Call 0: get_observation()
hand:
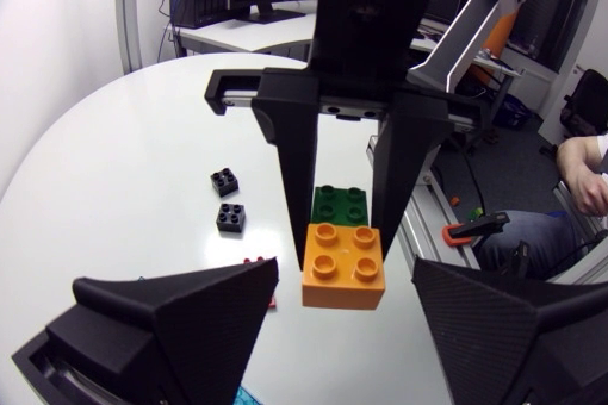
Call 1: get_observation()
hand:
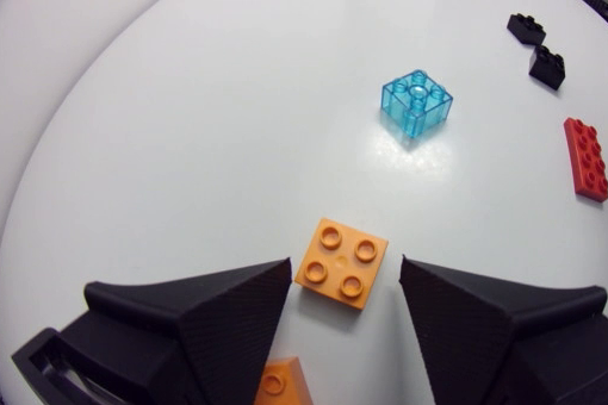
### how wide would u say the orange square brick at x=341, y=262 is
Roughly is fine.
roughly 3 centimetres

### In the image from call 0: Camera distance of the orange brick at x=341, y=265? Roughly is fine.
roughly 11 centimetres

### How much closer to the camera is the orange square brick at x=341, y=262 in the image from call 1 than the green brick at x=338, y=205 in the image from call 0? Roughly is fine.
3 centimetres

